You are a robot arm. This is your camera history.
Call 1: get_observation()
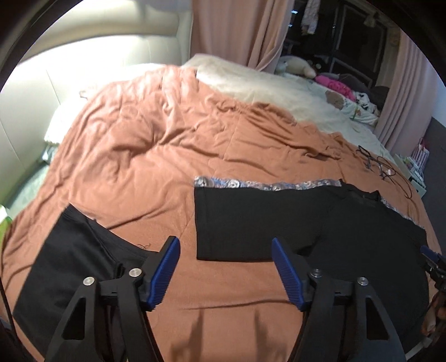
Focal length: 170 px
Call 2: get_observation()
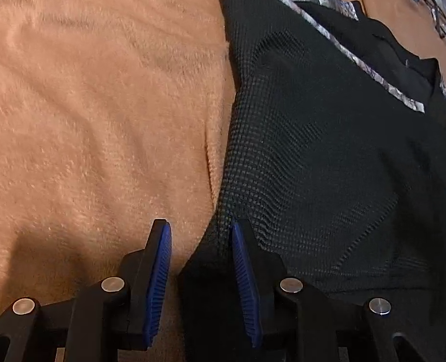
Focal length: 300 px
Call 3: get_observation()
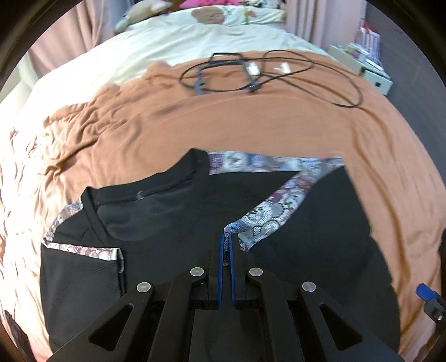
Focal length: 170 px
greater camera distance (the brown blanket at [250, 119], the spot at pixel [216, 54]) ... The spot at pixel [216, 54]
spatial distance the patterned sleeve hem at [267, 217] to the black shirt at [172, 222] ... 4 inches
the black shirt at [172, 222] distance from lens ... 7 inches
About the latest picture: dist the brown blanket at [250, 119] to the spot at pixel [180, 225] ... 7 inches
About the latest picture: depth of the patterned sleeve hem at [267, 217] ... 7 inches
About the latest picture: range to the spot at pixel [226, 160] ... 8 inches
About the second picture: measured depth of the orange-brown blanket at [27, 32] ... 4 inches
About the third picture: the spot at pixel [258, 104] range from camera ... 9 inches
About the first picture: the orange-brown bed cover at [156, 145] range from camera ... 16 inches
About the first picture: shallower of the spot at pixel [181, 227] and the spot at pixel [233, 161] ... The spot at pixel [181, 227]
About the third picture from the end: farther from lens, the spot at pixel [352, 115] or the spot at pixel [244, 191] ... The spot at pixel [352, 115]
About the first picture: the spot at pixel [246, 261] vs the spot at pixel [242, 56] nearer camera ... The spot at pixel [246, 261]
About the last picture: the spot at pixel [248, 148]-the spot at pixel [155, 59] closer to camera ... The spot at pixel [248, 148]
